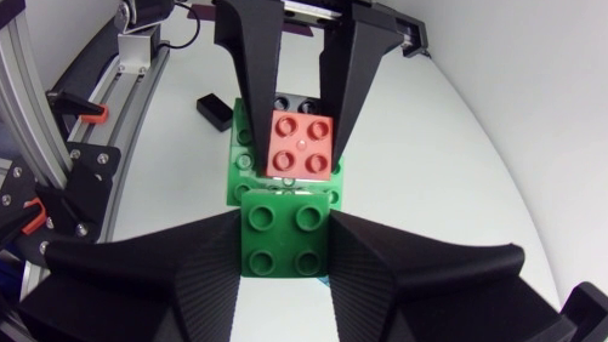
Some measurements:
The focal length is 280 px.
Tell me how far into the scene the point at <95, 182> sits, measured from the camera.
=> It's 209 millimeters away.
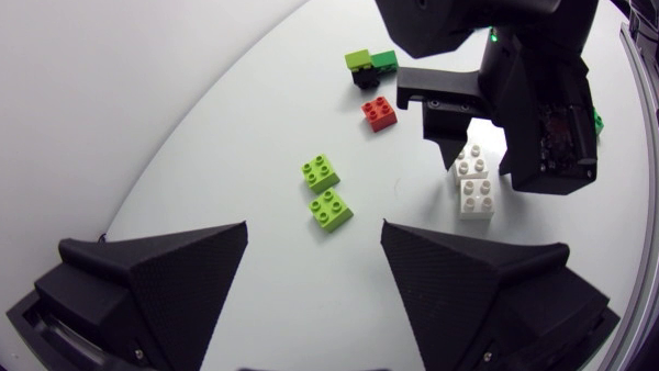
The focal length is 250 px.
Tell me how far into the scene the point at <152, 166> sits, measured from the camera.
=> It's 512 millimeters away.
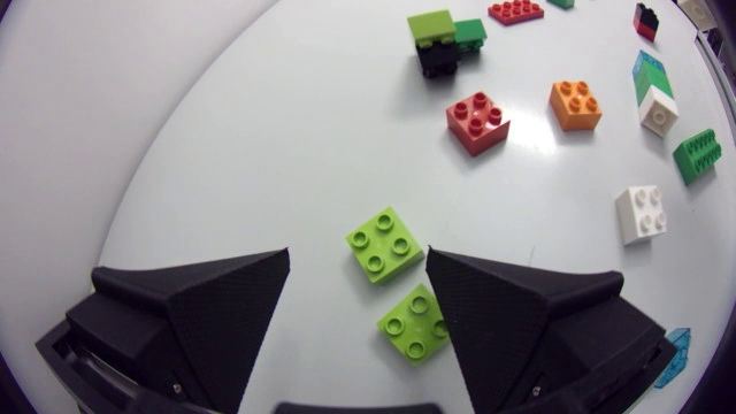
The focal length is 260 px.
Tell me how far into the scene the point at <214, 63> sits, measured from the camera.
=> It's 413 millimeters away.
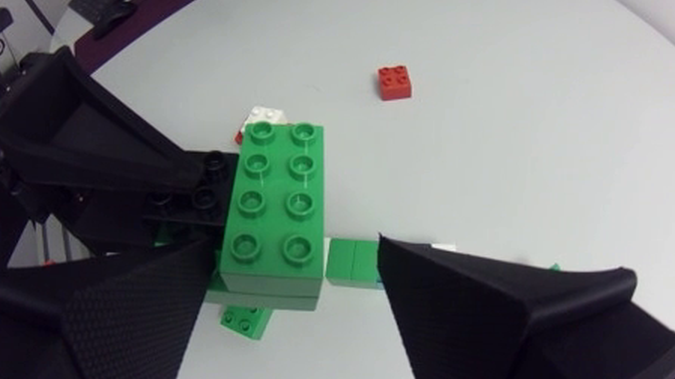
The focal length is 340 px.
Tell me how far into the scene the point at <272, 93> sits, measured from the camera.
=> It's 386 millimeters away.
